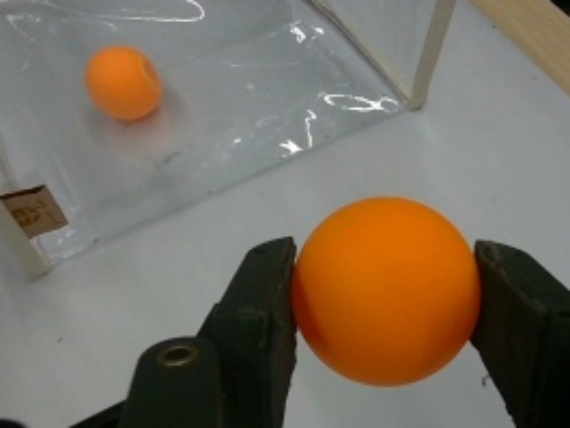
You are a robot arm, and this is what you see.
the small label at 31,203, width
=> Measured across, the small label at 31,203 comes to 0.018 m.
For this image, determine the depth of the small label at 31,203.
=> From the viewpoint of this photo, the small label at 31,203 is 0.197 m away.
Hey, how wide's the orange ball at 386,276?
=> For the orange ball at 386,276, the width is 0.036 m.
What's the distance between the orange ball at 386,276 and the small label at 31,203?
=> In the real scene, the orange ball at 386,276 and the small label at 31,203 are separated by 0.181 m, point to point.
